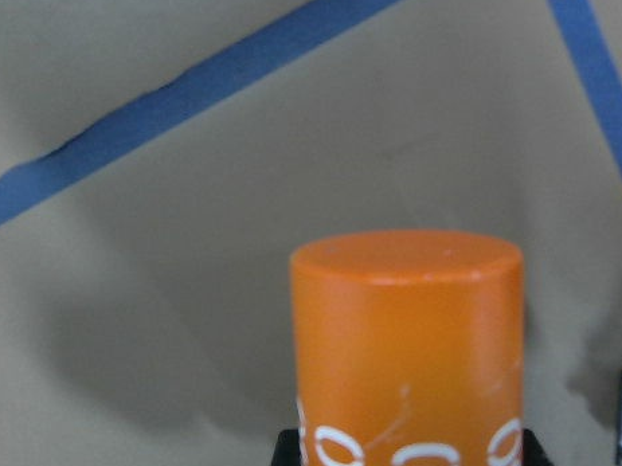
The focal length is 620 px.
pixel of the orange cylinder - (407,375)
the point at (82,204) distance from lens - 0.17 meters
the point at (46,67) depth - 0.16 meters
